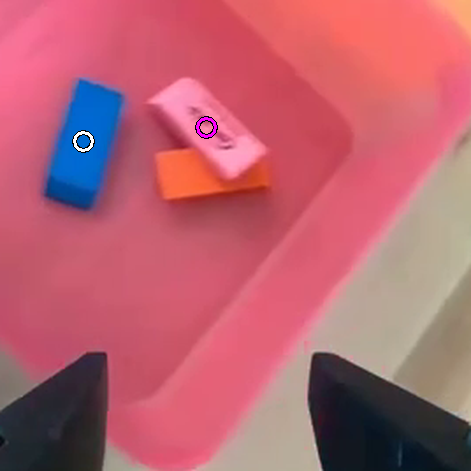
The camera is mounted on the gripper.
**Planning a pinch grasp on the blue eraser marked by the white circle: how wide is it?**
I'd put it at 0.9 inches.

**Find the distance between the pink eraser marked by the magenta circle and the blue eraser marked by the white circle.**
Approximately 2.0 inches.

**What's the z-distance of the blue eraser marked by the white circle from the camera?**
Close to 8.9 inches.

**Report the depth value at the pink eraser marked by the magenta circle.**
I'd estimate 9.1 inches.

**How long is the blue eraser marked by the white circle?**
Looks like 2.0 inches.

